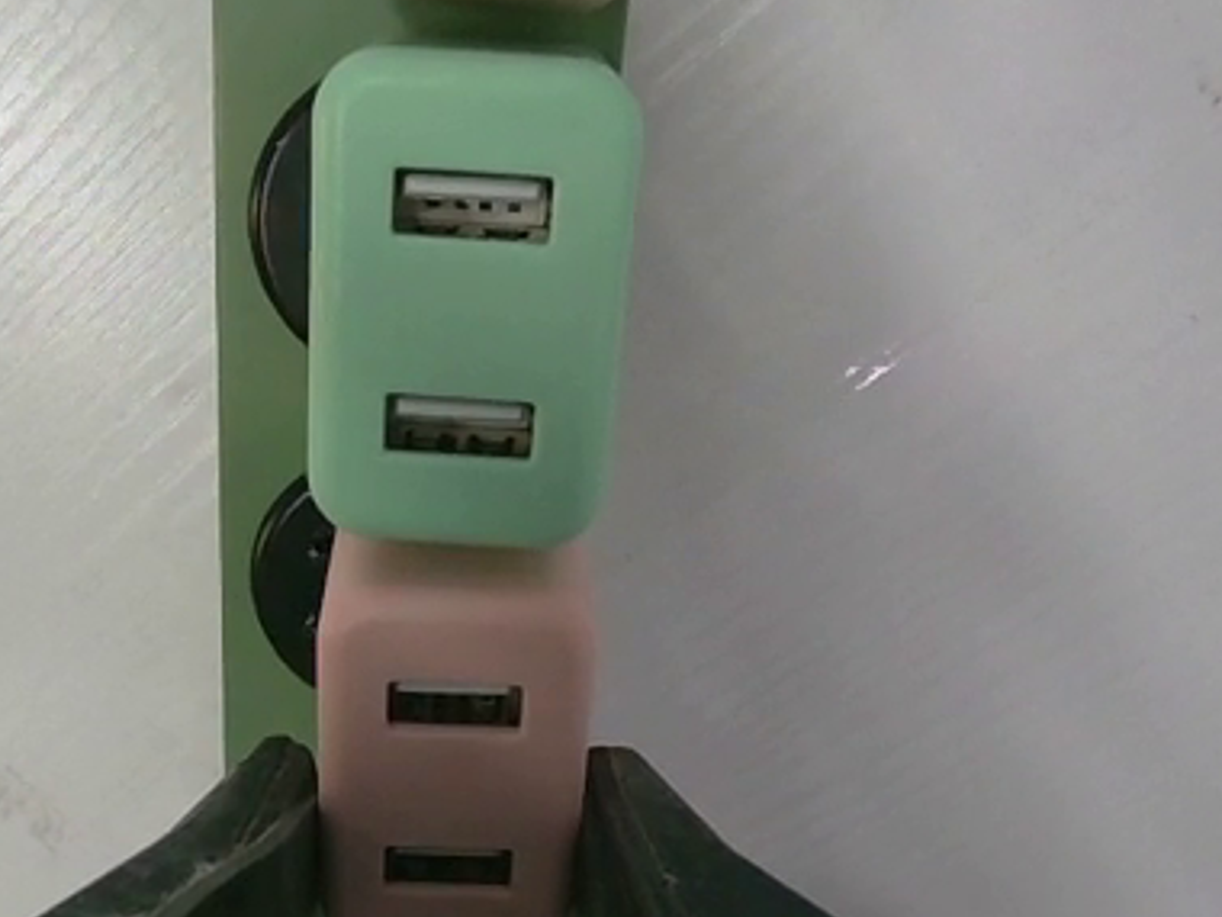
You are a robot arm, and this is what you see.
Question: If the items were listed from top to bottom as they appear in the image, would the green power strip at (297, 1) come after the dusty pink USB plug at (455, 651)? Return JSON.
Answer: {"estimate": "no"}

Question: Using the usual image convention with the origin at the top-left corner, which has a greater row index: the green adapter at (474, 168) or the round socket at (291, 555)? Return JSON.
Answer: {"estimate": "the round socket"}

